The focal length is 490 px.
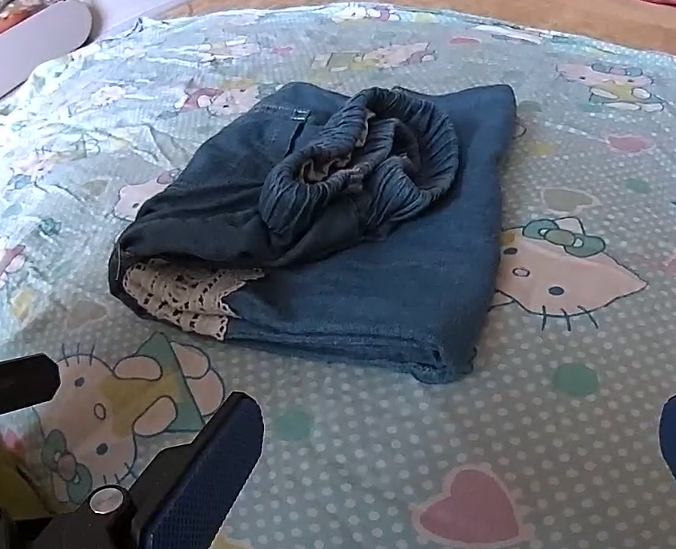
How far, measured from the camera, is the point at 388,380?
0.624ft

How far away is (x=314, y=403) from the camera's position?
19.1 cm

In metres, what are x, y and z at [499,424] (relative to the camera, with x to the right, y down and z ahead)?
(0.056, 0.054, 0.163)

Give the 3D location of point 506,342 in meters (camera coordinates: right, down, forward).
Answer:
(0.067, 0.028, 0.190)

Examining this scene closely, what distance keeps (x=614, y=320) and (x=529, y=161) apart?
0.460 feet

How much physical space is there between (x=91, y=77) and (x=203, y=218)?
0.60 metres

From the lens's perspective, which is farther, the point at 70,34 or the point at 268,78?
the point at 70,34

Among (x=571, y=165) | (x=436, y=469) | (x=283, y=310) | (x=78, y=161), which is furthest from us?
(x=78, y=161)

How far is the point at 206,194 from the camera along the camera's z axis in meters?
0.24

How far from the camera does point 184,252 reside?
0.717ft

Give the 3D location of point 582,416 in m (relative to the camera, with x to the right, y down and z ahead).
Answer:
(0.086, 0.053, 0.157)

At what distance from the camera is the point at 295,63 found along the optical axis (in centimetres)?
50.3

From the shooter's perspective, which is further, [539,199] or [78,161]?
[78,161]

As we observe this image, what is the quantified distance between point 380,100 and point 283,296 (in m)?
0.12

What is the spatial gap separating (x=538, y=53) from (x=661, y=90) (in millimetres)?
134

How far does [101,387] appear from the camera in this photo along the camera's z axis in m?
0.23

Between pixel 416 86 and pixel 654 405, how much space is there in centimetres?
33.7

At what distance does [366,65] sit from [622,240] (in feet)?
1.10

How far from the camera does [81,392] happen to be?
8.92 inches

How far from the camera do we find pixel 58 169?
1.415 feet

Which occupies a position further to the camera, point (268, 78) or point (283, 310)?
point (268, 78)

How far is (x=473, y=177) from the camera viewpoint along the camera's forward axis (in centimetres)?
25.0

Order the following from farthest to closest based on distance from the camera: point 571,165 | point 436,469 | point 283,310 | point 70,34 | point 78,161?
point 70,34 → point 78,161 → point 571,165 → point 283,310 → point 436,469
